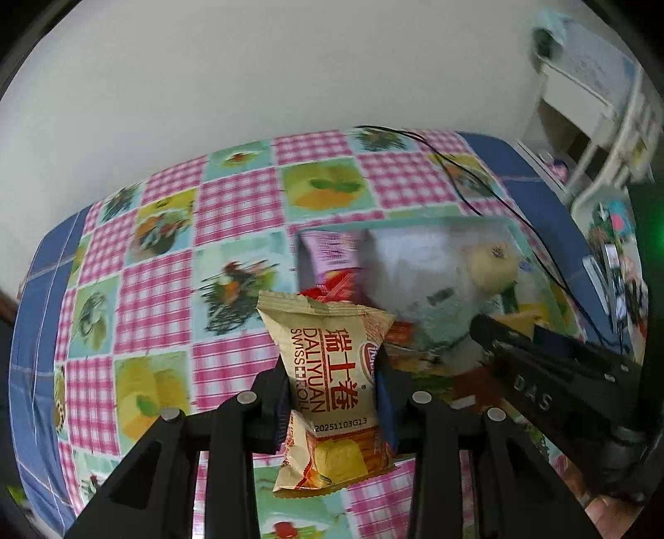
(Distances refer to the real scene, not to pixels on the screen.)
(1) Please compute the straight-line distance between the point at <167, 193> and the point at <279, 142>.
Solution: 8 inches
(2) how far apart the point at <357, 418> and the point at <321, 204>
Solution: 11 inches
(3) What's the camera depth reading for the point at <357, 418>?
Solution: 4 inches
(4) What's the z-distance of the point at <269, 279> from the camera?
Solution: 10 inches
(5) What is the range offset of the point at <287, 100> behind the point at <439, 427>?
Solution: 11 inches
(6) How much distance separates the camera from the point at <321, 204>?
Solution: 12 inches
